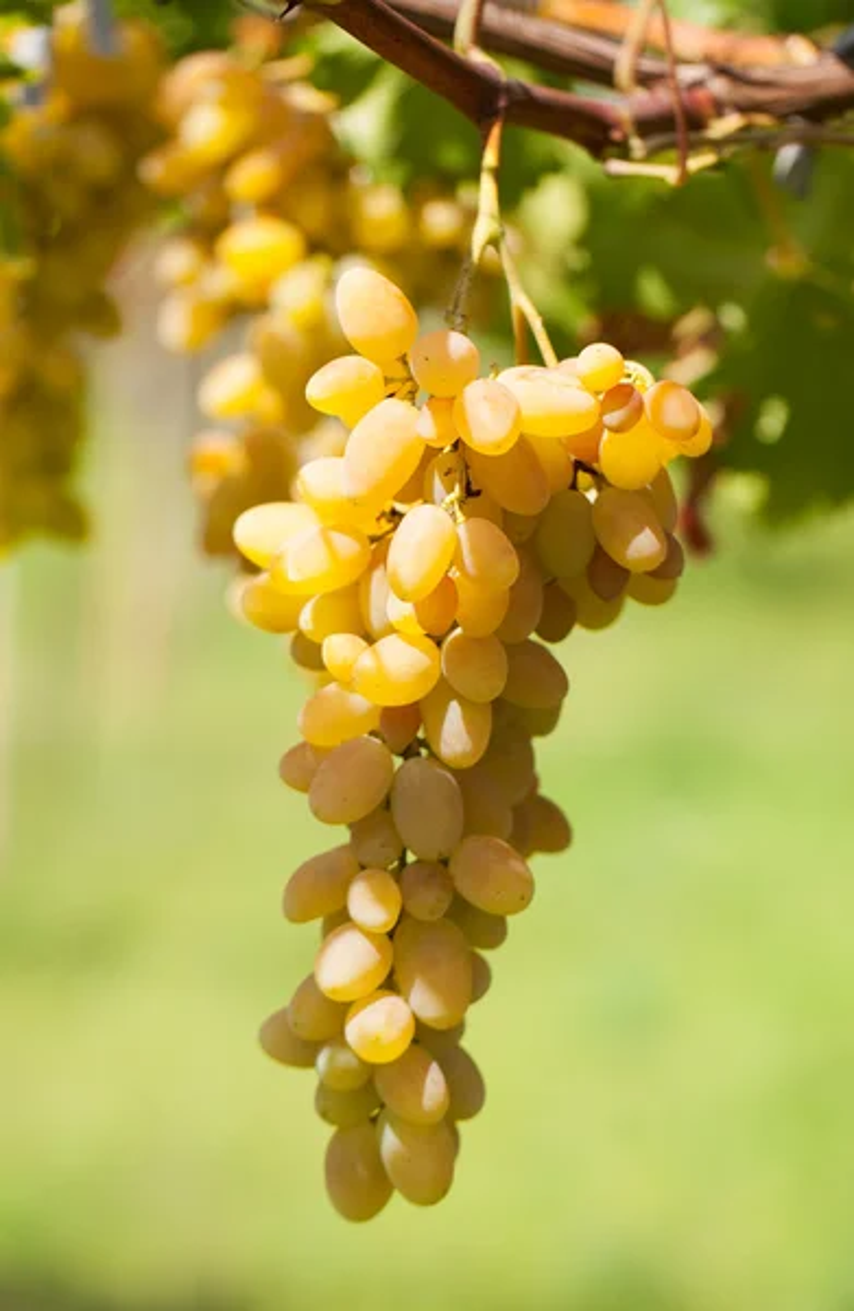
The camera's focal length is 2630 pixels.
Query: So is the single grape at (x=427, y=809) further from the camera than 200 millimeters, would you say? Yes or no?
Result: Yes.
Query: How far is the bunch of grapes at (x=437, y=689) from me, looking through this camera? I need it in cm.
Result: About 59.8 centimeters.
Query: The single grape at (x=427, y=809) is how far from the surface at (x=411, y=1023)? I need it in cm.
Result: About 4.8 centimeters.
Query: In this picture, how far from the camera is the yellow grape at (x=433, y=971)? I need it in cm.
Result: About 59.4 centimeters.
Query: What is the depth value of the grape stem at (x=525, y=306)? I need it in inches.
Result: About 23.7 inches.
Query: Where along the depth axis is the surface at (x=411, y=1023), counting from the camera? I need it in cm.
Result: About 59.3 centimeters.
